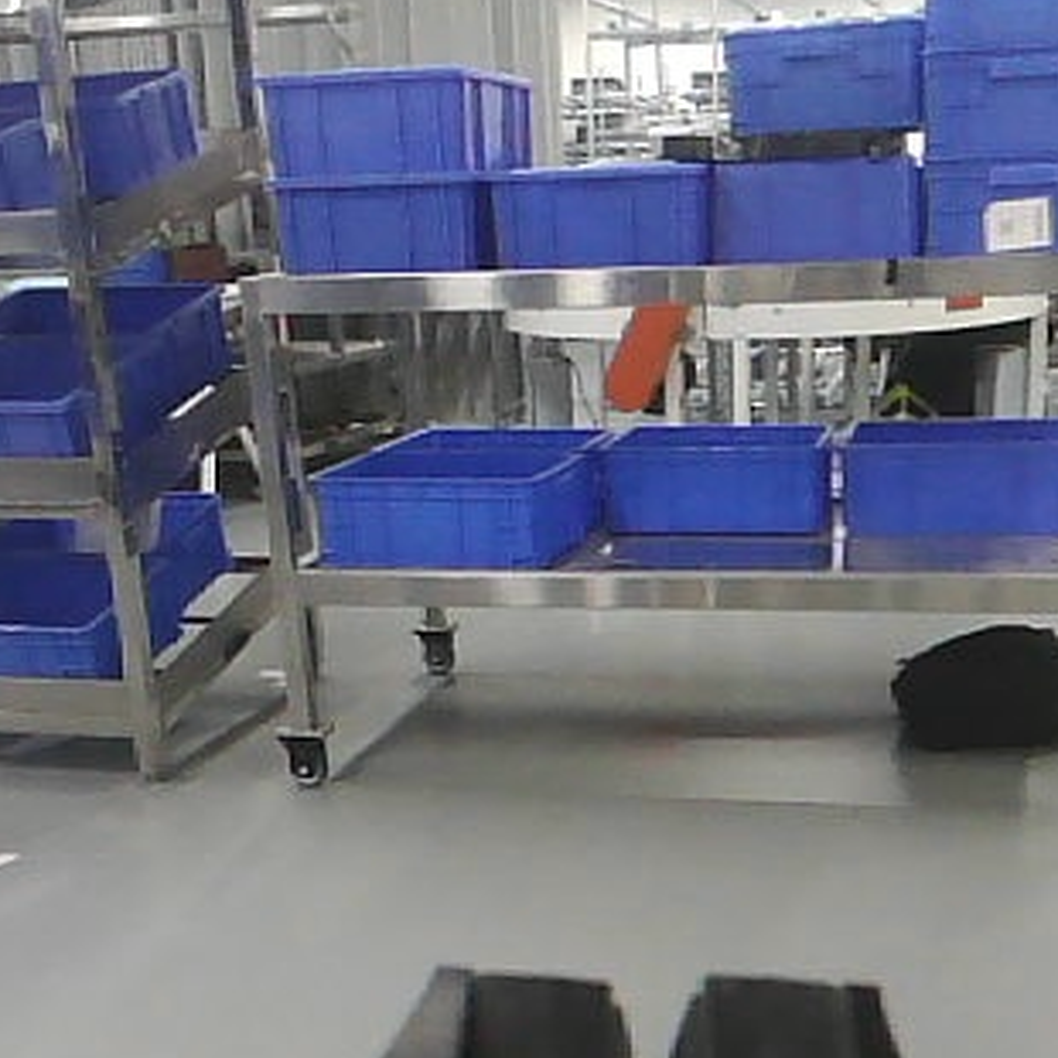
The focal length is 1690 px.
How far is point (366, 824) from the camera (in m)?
2.63
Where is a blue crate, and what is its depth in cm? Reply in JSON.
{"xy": [841, 73], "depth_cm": 256.9}
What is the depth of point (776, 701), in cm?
312.7
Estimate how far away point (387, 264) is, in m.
2.62
